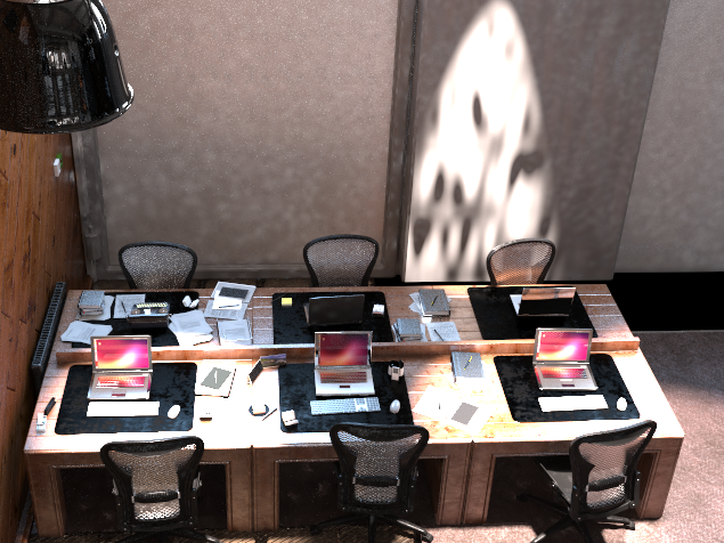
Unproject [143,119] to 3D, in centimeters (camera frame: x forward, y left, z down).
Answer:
(823, 180, -125)

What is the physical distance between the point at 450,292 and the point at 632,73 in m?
2.29

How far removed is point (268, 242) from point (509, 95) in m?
2.49

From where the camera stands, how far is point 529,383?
6.84 metres

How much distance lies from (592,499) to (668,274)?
3782 millimetres

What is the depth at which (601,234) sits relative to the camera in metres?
8.85

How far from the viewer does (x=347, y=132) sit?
27.8 ft

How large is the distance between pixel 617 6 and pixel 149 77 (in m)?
3.70

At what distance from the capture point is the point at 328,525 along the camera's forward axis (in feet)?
21.7

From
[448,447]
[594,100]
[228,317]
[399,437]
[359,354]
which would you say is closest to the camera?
[399,437]

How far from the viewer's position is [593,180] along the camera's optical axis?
8.54m

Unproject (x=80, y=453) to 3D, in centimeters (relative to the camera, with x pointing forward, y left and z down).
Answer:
(613, 170, 110)

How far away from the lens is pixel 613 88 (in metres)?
8.09

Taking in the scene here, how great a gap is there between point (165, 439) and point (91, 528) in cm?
125

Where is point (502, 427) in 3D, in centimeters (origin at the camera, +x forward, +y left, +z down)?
(647, -89, 99)

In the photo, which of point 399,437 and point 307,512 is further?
point 307,512

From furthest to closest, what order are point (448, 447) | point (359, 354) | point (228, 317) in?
1. point (228, 317)
2. point (359, 354)
3. point (448, 447)

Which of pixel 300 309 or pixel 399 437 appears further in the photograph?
pixel 300 309

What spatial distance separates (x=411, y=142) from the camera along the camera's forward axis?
8.31 metres

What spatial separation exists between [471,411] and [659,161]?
3528mm

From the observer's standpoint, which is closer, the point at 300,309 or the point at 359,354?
the point at 359,354

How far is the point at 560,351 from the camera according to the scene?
697 centimetres

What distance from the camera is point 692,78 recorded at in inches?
333
